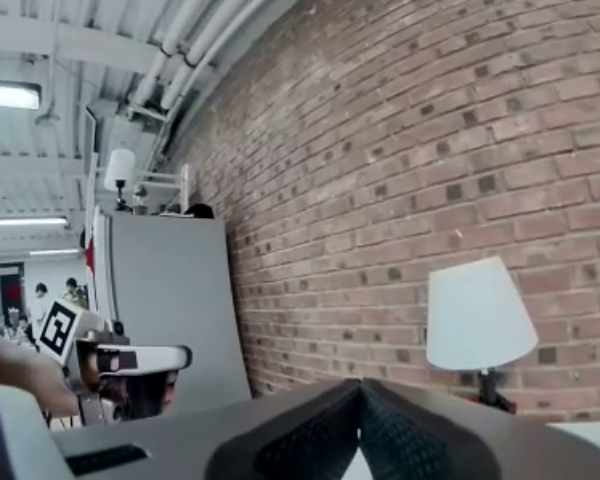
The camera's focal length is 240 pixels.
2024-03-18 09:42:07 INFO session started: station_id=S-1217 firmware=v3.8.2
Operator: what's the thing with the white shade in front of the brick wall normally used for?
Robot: lighting up a room
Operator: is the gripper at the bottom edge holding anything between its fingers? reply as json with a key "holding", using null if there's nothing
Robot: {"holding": null}
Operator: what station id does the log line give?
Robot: S-1217
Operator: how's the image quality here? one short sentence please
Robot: it's a bit soft and grainy, with wide-angle distortion.
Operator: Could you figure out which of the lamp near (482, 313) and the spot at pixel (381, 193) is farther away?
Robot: The spot at pixel (381, 193) lies farther out.
